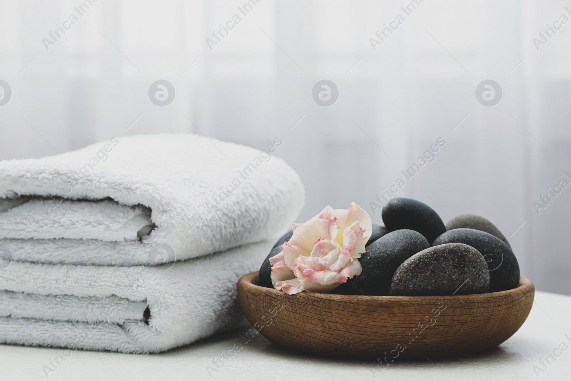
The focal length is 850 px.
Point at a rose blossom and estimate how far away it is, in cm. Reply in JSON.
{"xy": [322, 251], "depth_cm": 57.8}
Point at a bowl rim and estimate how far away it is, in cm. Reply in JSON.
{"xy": [342, 297], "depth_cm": 54.7}
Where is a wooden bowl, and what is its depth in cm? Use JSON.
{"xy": [384, 321], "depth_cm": 54.0}
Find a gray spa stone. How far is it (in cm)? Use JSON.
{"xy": [442, 272], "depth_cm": 54.7}
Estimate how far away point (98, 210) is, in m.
0.612
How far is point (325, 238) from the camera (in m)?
0.590
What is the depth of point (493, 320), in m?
0.553
